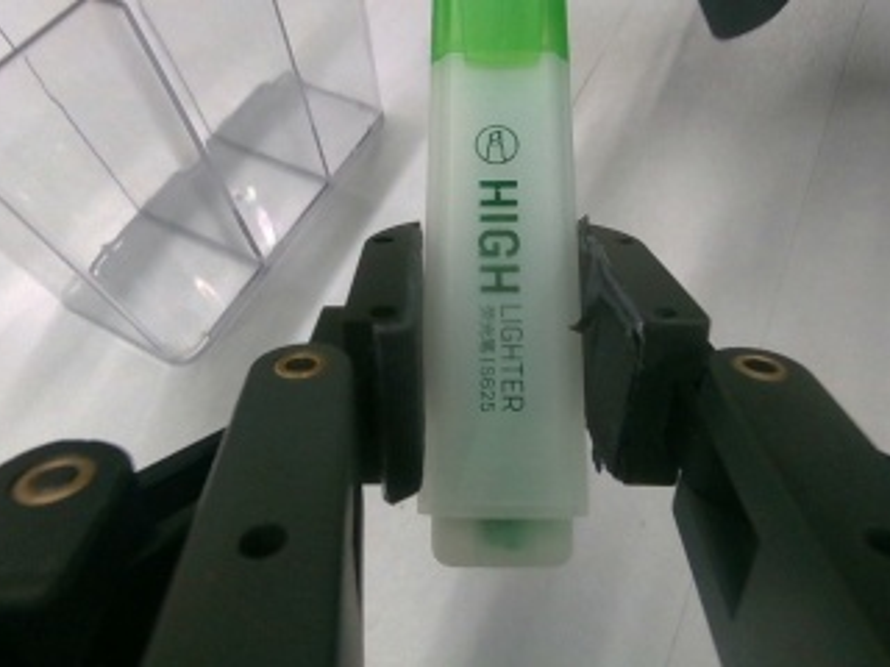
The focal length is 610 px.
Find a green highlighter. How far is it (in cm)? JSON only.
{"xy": [502, 498], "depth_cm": 8.0}
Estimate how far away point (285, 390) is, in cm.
6.9
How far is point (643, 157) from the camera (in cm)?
22.2
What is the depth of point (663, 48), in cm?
25.0
